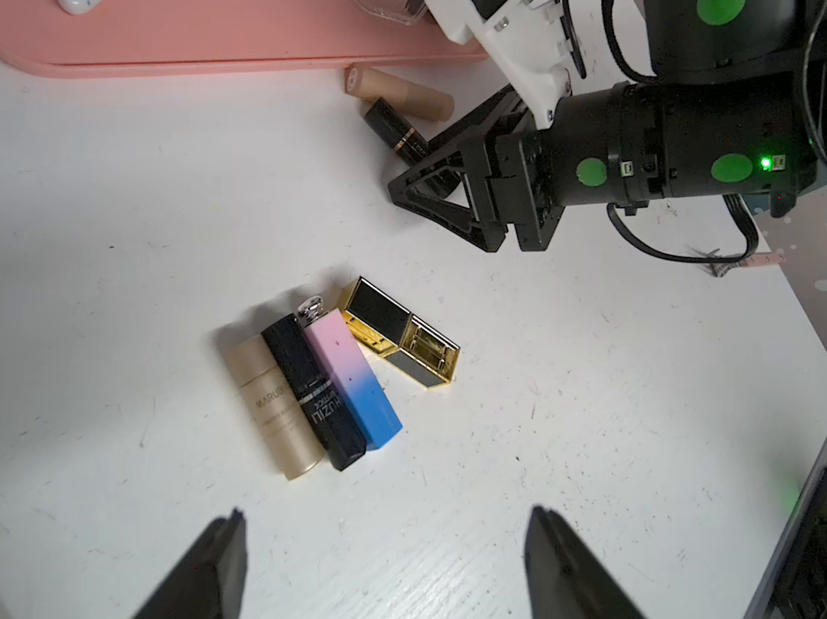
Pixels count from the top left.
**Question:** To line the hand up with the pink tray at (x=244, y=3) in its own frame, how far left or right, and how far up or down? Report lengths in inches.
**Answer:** 3.7 to the left; 3.2 up

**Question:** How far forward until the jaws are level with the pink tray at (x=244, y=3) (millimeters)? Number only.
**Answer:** 295

